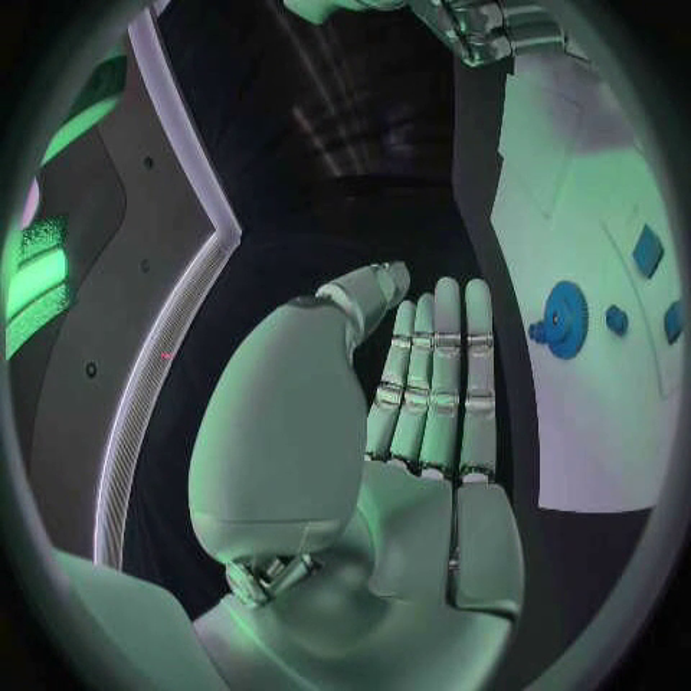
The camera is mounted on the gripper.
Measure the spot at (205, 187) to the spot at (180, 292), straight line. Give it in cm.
63.7 centimeters
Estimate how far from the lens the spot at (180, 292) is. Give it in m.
1.058 meters
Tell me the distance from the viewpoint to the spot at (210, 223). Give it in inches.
44.4 inches
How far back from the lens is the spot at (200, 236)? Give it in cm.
109.3 centimeters
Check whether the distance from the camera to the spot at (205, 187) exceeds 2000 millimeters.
no
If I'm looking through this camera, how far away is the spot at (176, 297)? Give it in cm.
103.9 centimeters
